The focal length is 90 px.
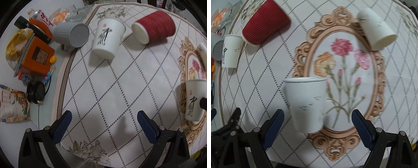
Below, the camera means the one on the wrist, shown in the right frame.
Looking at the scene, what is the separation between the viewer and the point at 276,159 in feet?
0.64

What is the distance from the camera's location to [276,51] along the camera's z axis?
0.661 ft

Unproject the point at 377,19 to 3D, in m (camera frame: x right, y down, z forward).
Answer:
(0.127, -0.133, 0.126)

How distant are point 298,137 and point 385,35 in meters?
0.28

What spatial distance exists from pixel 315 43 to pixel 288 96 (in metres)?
0.13

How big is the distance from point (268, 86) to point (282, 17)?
0.16 meters

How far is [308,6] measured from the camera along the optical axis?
199mm

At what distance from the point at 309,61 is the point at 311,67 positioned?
0.048 feet

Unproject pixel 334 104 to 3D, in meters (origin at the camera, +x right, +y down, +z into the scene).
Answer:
(0.042, 0.042, 0.189)

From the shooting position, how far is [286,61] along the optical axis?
0.20 metres

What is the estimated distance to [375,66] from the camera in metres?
0.18

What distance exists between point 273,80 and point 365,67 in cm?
21.0

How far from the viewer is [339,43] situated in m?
0.19

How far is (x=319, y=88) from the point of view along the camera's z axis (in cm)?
12.8

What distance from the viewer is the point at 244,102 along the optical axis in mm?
207

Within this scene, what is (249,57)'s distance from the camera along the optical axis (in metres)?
0.21

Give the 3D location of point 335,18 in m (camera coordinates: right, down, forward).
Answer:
(0.053, -0.166, 0.192)

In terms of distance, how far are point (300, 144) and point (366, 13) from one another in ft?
1.12
